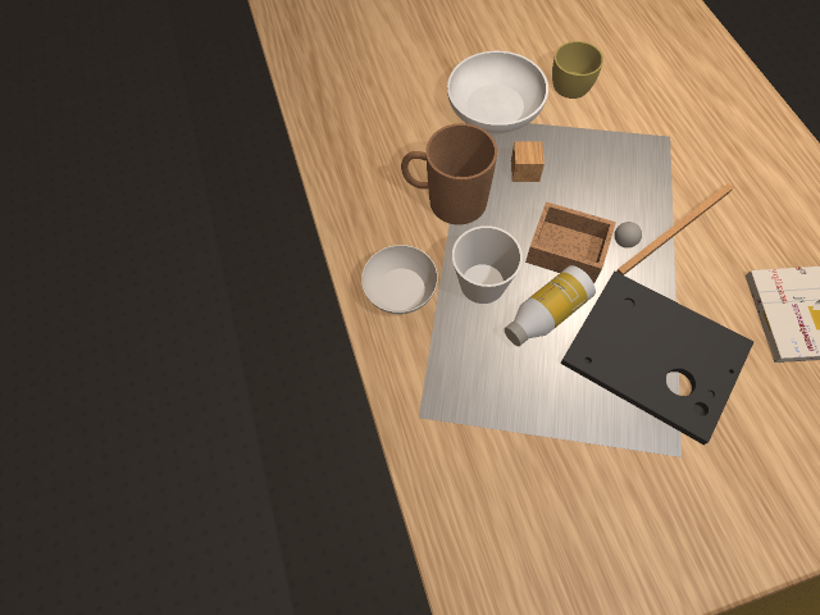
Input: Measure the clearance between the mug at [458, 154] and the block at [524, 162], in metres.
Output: 0.04
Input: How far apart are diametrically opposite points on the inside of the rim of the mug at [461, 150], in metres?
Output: 0.09
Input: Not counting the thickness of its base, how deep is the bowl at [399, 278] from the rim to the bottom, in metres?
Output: 0.03
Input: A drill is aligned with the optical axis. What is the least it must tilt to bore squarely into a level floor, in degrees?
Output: 26
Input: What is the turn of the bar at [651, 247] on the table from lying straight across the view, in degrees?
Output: 38
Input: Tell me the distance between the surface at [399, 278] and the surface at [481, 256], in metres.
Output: 0.12
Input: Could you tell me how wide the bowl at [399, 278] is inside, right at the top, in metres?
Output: 0.10
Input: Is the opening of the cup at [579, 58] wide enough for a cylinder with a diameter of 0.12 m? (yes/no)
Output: no
